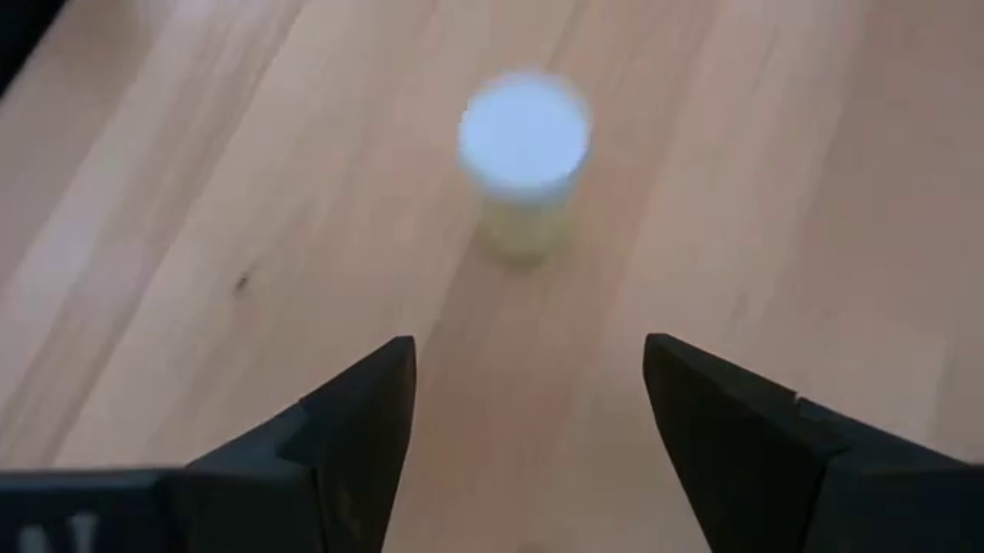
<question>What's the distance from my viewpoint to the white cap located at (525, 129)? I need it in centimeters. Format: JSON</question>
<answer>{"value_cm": 8.8}</answer>
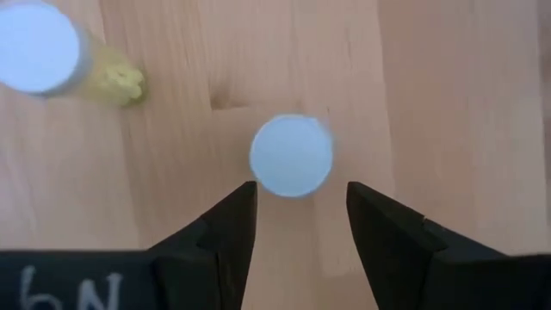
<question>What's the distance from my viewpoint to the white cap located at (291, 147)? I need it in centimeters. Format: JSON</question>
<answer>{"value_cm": 8.3}</answer>
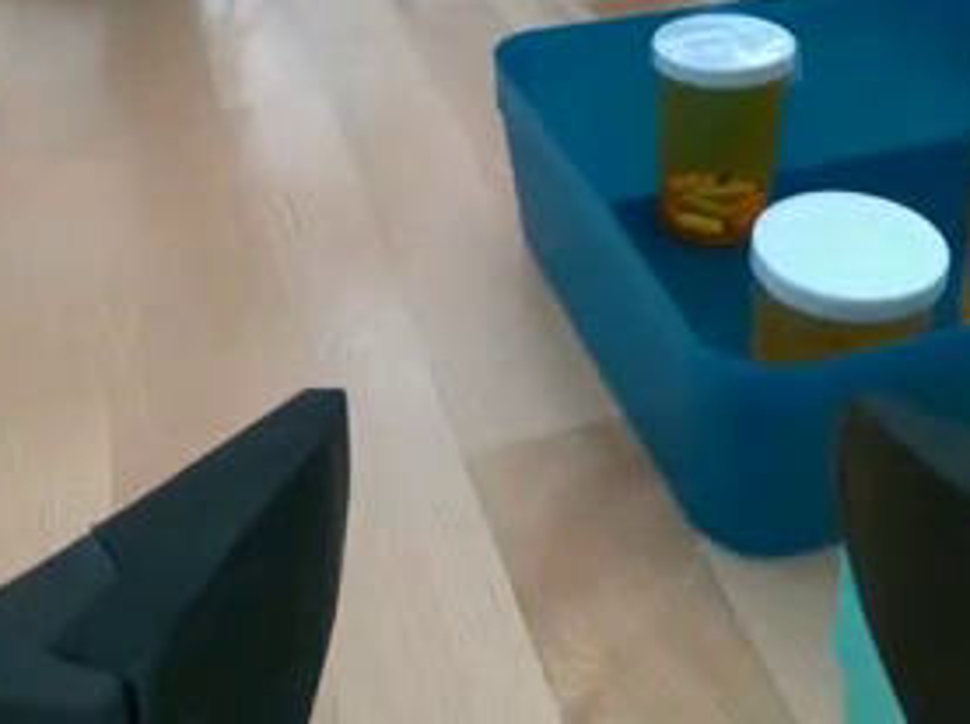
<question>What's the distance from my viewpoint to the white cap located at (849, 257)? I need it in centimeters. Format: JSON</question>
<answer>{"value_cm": 25.6}</answer>
